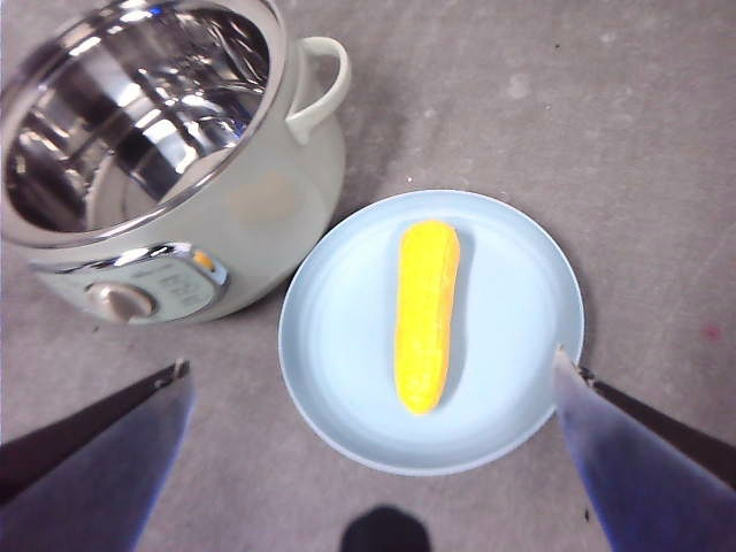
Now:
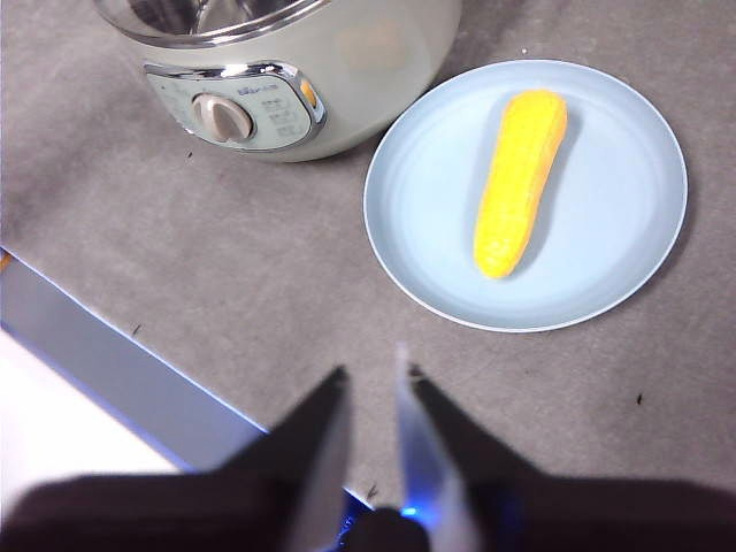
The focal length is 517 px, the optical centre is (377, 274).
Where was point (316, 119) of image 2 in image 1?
[219, 281]
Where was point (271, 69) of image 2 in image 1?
[164, 250]
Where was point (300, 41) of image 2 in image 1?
[188, 222]
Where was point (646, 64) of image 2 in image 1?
[520, 177]
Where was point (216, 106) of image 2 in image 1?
[112, 293]
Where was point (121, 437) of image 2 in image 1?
out of view
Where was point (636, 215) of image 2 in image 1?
[542, 323]
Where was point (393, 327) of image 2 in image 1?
[332, 483]
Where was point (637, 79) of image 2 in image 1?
[515, 192]
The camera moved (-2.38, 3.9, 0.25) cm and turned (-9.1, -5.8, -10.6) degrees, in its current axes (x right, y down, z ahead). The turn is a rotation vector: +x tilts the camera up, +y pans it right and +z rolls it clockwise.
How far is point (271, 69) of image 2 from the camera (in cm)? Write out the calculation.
Match in image 1: (164, 250)
Lens distortion: small
With the camera's turn undone = (164, 250) rotated by (9.1, 5.8, 10.6) degrees = (234, 135)
Shift in y = 135 - 69 = 66 px
Pixels from centre = 135 - 274 = -139 px
Depth = (focal length * move down - pixels from centre * move ahead) / shift = (517 * 3.9 - (-139) * 0.25) / 66 = (2016.3 - (-34.75)) / 66 = 2051.05 / 66 = 31.1 cm
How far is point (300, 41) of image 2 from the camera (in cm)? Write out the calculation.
Match in image 1: (188, 222)
Lens distortion: small
With the camera's turn undone = (188, 222) rotated by (9.1, 5.8, 10.6) degrees = (260, 111)
Shift in y = 111 - 41 = 70 px
Pixels from centre = 111 - 274 = -163 px
Depth = (focal length * move down - pixels from centre * move ahead) / shift = (517 * 3.9 - (-163) * 0.25) / 70 = (2016.3 - (-40.75)) / 70 = 2057.05 / 70 = 29.4 cm
